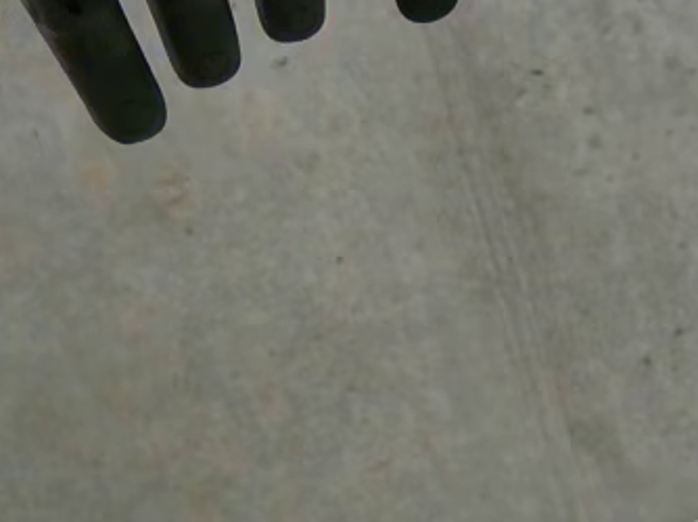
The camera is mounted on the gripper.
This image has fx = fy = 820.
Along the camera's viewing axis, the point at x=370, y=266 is 27.3 inches out.
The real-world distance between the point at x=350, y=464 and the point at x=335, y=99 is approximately 12.1 inches.
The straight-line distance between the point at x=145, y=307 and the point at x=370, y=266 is 7.3 inches.
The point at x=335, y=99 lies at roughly 27.5 inches from the camera.
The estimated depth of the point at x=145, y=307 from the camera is 26.7 inches.
